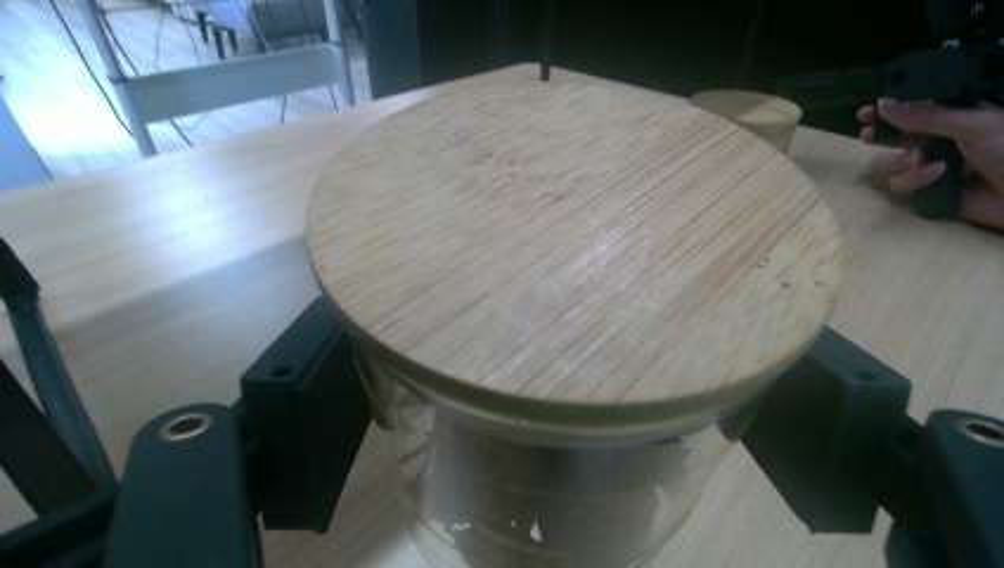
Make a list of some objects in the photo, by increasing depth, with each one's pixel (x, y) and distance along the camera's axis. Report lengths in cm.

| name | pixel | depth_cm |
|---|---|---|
| round wooden lid | [567, 256] | 8.0 |
| grey metal chair | [143, 100] | 157.6 |

